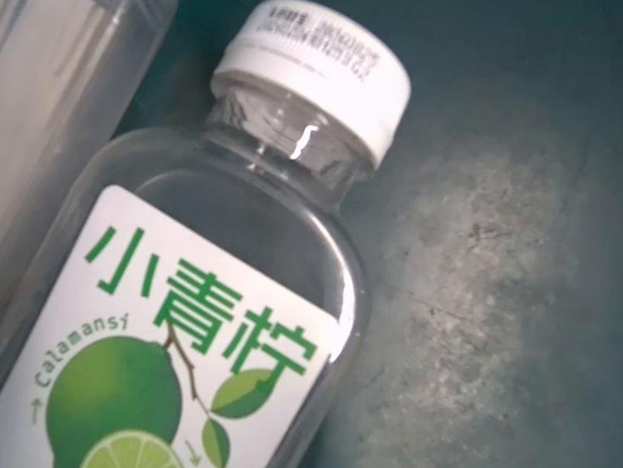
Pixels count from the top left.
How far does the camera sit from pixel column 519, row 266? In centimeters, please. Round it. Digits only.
15
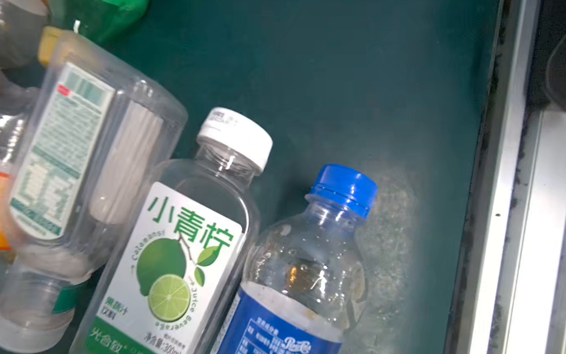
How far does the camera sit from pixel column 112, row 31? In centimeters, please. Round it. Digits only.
17
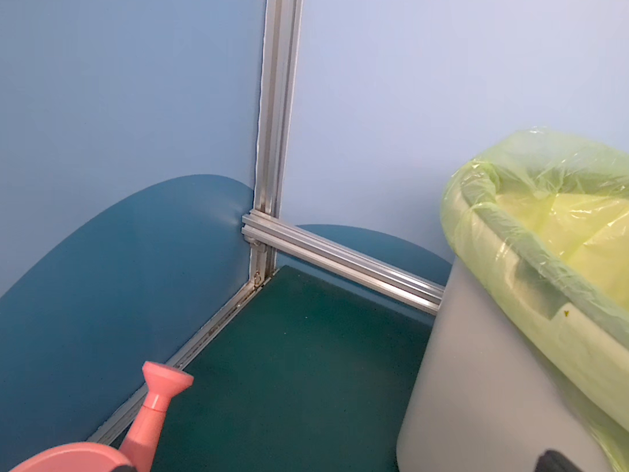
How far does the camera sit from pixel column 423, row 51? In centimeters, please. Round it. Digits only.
43
